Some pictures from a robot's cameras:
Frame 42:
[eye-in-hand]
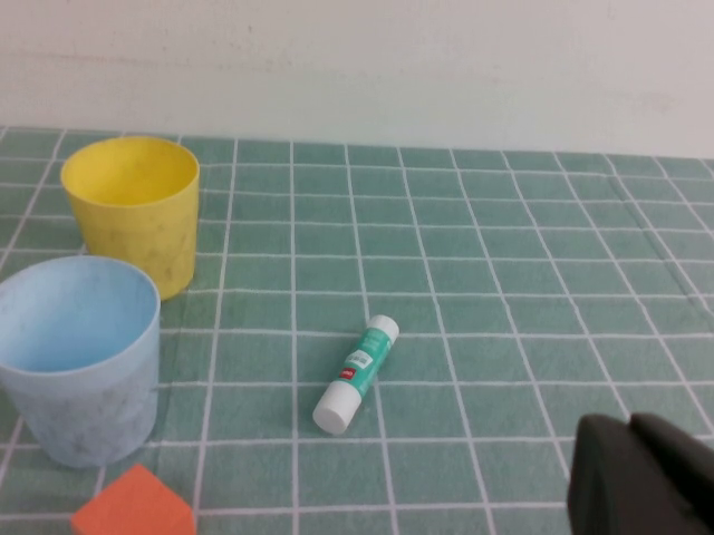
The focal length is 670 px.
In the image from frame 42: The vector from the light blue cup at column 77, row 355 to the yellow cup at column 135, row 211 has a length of 0.088 m.
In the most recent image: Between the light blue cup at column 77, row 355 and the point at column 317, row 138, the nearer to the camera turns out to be the light blue cup at column 77, row 355.
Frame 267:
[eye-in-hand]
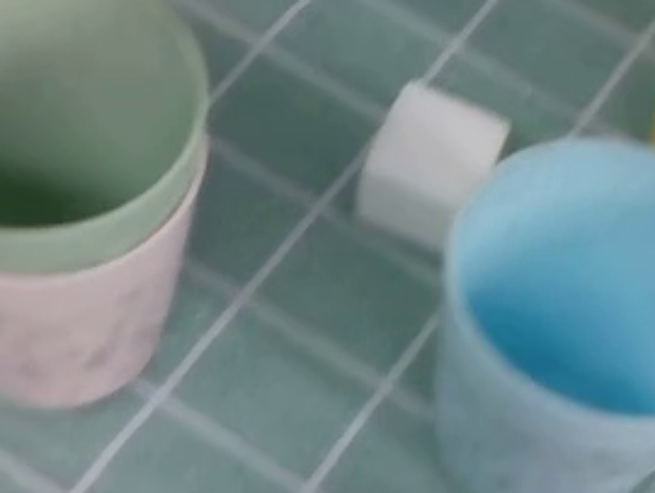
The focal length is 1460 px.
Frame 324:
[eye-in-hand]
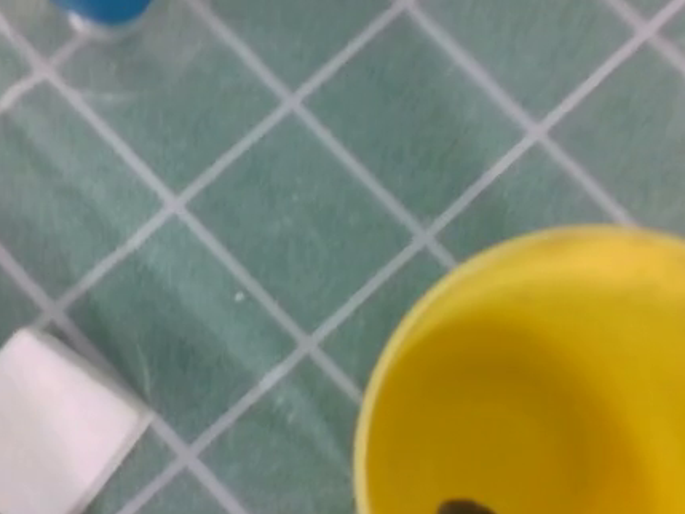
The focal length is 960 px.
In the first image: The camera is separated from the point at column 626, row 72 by 0.629 m.
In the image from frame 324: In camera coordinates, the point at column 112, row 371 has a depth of 0.261 m.
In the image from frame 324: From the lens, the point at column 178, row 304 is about 0.267 m away.
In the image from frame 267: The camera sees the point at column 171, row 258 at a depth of 0.362 m.
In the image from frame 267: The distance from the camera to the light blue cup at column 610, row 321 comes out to 0.410 m.
